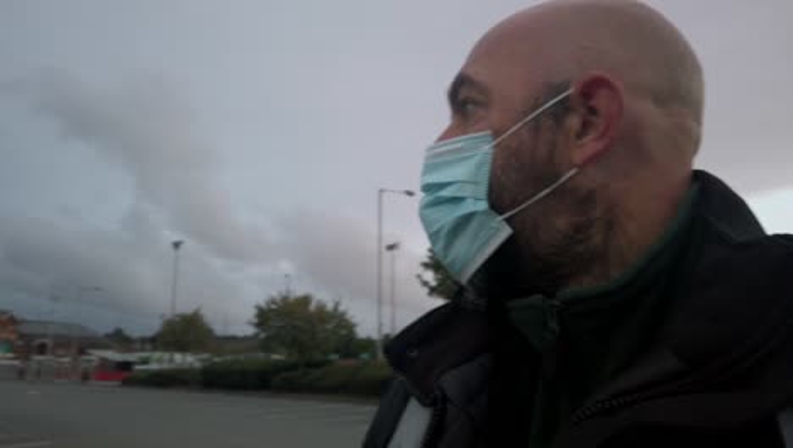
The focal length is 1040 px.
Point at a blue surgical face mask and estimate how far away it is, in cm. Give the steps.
Position in the image: (468, 199)
Edges: (446, 267), (568, 90)
Span in the image = sqrt((568 - 446)^2 + (267 - 90)^2) = 215 px
True span ≈ 16.2 cm
Depth = focal length * true span / span in the image = 1040 * 16.2 / 215 = 78.4 cm
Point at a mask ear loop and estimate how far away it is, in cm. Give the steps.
Position in the image: (532, 116)
Edges: (492, 145), (571, 89)
Span in the image = sqrt((571 - 492)^2 + (145 - 89)^2) = 97 px
True span ≈ 7.3 cm
Depth = focal length * true span / span in the image = 1040 * 7.3 / 97 = 78.3 cm
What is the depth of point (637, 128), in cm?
77.5
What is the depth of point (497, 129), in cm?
78.2
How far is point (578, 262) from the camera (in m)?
0.776
